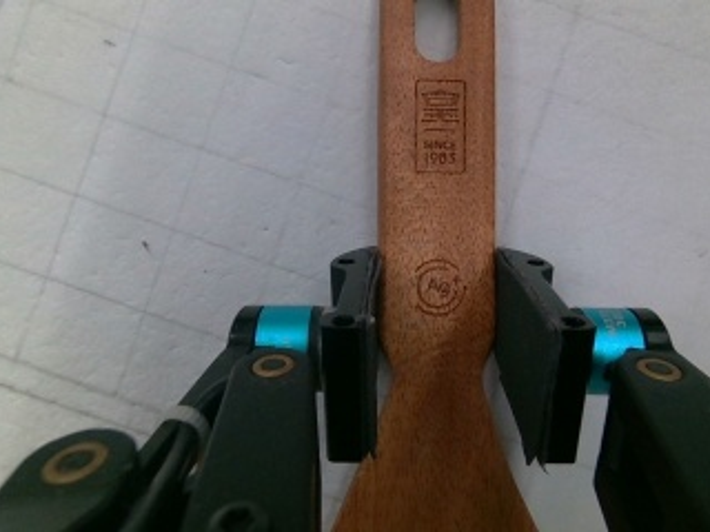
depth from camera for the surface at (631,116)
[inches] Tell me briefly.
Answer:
Estimated at 4.2 inches.
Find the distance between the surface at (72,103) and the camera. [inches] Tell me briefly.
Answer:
Around 4.5 inches.
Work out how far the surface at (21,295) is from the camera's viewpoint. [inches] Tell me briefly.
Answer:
4.5 inches or so.
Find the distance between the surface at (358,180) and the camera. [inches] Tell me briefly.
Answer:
The depth is 4.3 inches.
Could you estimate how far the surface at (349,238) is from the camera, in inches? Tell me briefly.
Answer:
Estimated at 4.3 inches.
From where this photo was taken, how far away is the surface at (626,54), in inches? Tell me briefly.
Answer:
Roughly 4.2 inches.
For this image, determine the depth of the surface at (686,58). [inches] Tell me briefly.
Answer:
Around 4.2 inches.
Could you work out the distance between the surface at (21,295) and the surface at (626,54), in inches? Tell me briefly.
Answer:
~5.9 inches
